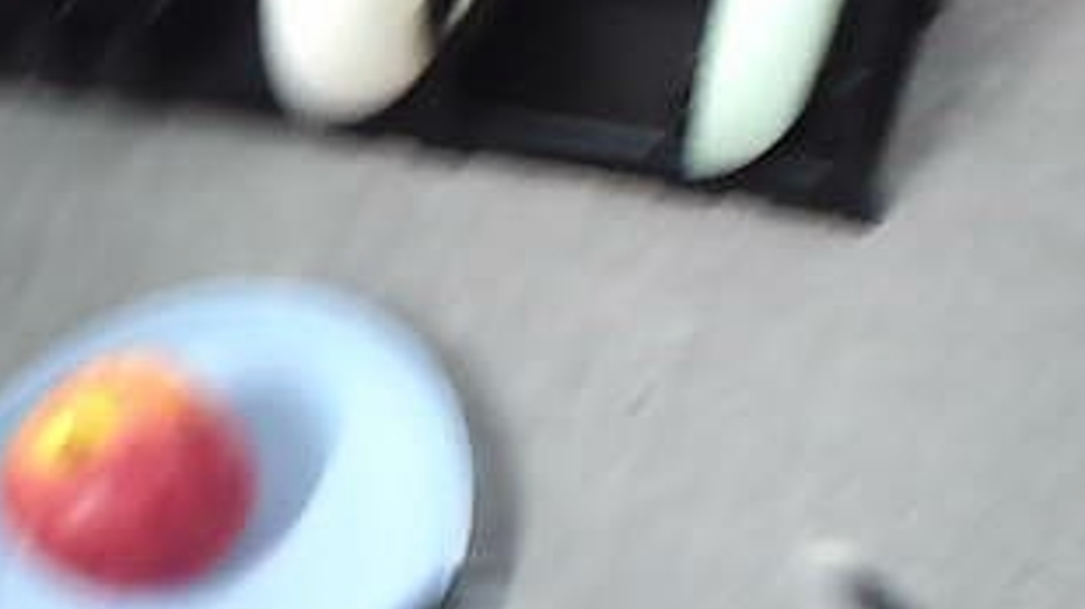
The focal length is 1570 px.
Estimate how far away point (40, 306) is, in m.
0.619
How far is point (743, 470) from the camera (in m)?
0.528
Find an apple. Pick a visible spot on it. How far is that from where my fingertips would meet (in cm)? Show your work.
Where the fingertips would meet: pixel (663, 604), depth ≈ 13.4 cm
Apple: pixel (127, 477), depth ≈ 48.1 cm
Forward = object depth - fingertip depth = 48.1 - 13.4 = 34.7 cm
Right of the fingertips ≈ -16.3 cm
Down from the fingertips ≈ 2.8 cm
Straight-line distance = √(forward² + right² + down²) = √(34.7² + (-16.3)² + 2.8²) = 38.4 cm
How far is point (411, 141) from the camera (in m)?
0.634
